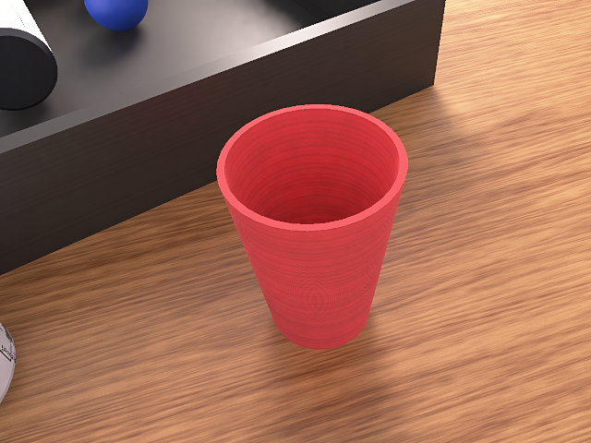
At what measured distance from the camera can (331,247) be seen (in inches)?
7.33

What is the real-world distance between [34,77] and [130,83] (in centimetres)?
7.1

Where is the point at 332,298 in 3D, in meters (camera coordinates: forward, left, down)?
(0.217, -0.016, 0.032)

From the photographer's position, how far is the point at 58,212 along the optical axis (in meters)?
0.300

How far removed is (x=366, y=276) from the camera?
215 millimetres

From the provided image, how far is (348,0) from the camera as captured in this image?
1.417 feet

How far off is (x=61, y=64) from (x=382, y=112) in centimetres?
28.9

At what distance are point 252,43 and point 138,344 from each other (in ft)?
0.978

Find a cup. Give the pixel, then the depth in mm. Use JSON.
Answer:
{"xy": [315, 187], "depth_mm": 252}

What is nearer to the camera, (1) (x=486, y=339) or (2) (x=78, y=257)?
(1) (x=486, y=339)

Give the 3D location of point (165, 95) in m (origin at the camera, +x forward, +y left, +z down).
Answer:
(0.290, 0.072, -0.070)

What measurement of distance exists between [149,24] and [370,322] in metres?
0.383

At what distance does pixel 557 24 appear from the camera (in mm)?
454

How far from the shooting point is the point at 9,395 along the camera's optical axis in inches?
9.98

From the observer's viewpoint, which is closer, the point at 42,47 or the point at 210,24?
the point at 42,47

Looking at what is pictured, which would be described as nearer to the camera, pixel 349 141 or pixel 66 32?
pixel 349 141

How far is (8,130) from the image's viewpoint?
1.311 feet

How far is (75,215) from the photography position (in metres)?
0.307
